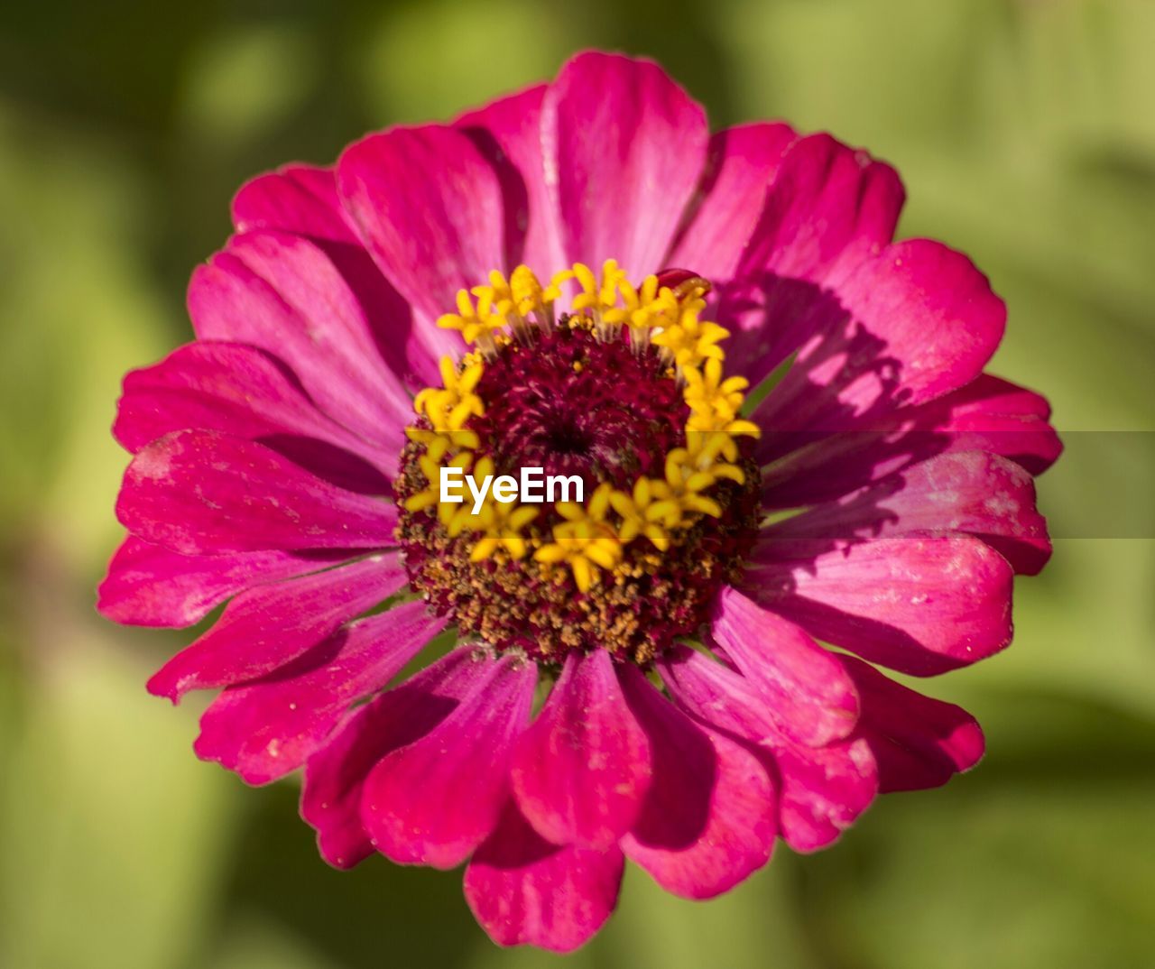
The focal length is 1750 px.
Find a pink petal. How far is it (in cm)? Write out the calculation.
Position in the image: (908, 441)
Endpoints: (762, 474), (1048, 411)
Apparent size = √((1048 − 762)² + (474 − 411)²) = 293 px
Physical size ≈ 2.0 cm
Distance from the camera = focal length × physical size ÷ apparent size = 1750 × 2.0 ÷ 293 = 11.9 cm
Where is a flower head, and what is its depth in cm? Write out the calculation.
Position in the image: (675, 539)
Endpoints: (120, 518), (1056, 455)
Apparent size = √((1056 − 120)² + (518 − 455)²) = 938 px
Physical size ≈ 6.3 cm
Distance from the camera = focal length × physical size ÷ apparent size = 1750 × 6.3 ÷ 938 = 11.8 cm
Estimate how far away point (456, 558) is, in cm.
11.7
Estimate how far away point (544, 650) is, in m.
0.116
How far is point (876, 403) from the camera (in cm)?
12.0
